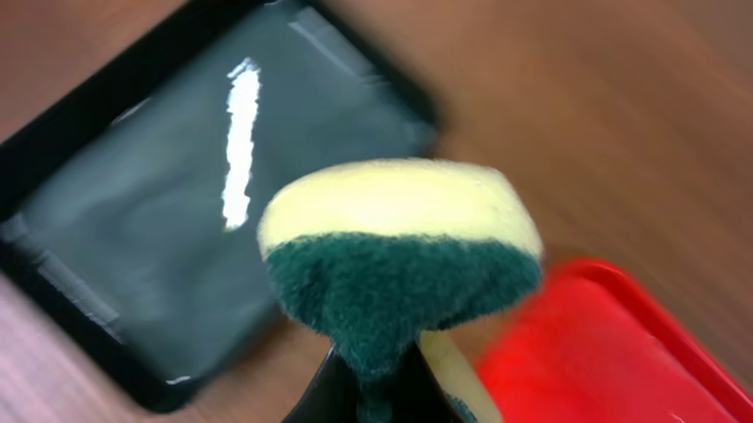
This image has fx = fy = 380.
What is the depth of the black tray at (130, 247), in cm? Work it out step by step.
Physical span ≈ 28.4 cm
Opposite edges: (53, 319), (340, 22)
Apparent span = √((340 − 53)² + (319 − 22)²) = 413 px
Depth = focal length × physical span ÷ apparent span = 380 × 28.4 ÷ 413 = 26.1 cm
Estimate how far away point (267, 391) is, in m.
0.256
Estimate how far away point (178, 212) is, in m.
0.266
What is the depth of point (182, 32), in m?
0.264
